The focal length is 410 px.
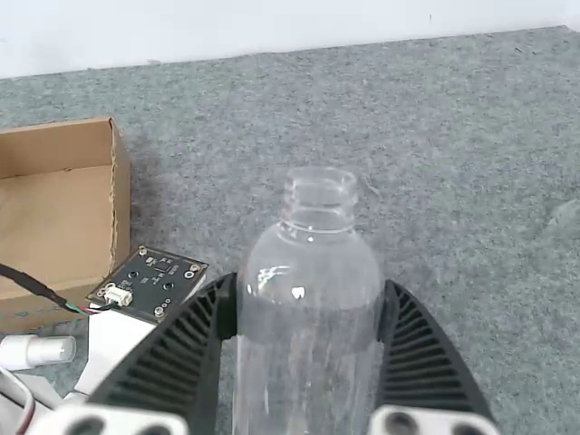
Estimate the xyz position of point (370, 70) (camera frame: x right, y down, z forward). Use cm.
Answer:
(8.0, -16.4, 45.4)

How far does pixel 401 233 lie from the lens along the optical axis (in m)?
0.34

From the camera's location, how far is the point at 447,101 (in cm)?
42.4

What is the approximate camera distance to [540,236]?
1.095 feet

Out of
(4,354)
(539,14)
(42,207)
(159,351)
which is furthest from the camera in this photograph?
(539,14)

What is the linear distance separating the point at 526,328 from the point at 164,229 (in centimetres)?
28.8

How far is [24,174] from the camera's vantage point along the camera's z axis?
0.38 m

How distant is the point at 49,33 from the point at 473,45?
0.50 m

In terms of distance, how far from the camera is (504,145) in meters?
0.39

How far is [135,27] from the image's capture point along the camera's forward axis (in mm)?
485

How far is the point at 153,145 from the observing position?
1.288ft

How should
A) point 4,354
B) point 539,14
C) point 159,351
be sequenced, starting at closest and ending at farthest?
point 159,351 < point 4,354 < point 539,14

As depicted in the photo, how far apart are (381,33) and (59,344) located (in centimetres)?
49.2

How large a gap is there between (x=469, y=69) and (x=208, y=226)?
13.24 inches

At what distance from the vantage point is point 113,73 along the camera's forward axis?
1.517 feet

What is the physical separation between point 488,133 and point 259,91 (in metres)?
0.23

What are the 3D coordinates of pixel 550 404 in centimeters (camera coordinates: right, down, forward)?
(16.4, 12.1, 26.5)

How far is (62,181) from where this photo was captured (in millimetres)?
372

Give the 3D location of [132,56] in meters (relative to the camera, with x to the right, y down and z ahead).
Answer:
(-0.203, -0.199, 0.505)

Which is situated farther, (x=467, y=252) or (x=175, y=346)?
(x=467, y=252)

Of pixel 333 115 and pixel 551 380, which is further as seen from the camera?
pixel 333 115

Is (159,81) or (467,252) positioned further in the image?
(159,81)

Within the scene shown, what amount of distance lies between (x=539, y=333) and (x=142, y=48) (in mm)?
506
